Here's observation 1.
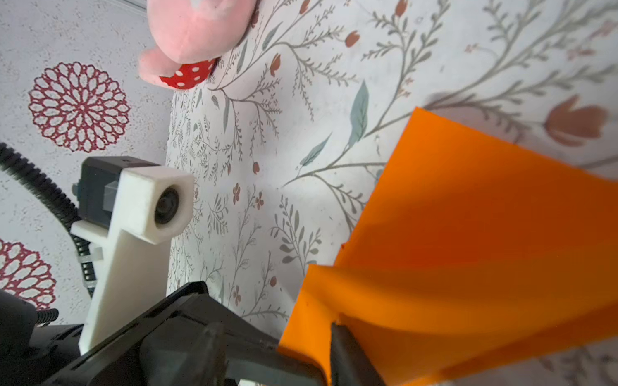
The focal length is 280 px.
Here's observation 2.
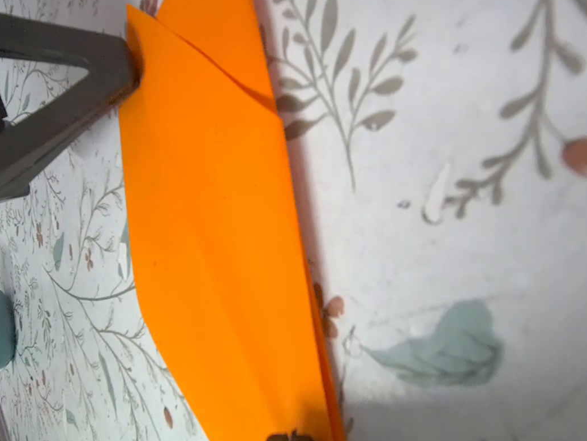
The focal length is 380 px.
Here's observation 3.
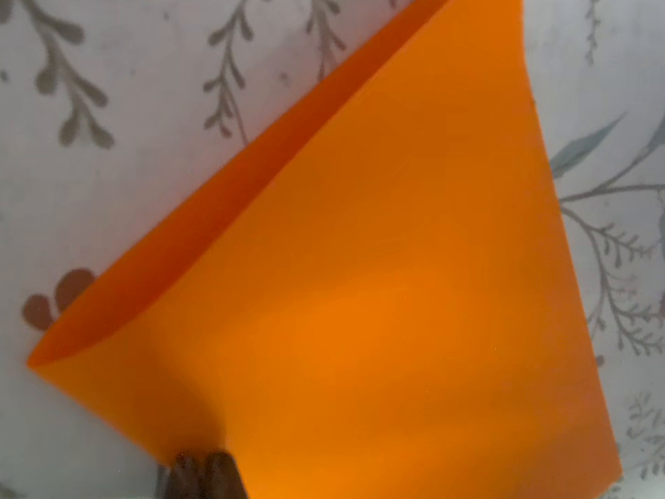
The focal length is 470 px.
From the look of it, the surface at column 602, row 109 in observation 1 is 0.074 m from the camera.
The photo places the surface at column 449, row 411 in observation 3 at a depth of 0.132 m.
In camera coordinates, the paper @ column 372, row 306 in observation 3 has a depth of 0.102 m.
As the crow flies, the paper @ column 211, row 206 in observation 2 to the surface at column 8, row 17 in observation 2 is 0.097 m.
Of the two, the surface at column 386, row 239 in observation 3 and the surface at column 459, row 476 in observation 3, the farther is the surface at column 459, row 476 in observation 3.
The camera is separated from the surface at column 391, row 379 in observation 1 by 0.095 m.
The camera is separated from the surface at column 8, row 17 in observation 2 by 0.135 m.
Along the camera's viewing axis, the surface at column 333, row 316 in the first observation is 0.102 m out.
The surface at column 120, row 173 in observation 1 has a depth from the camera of 0.115 m.
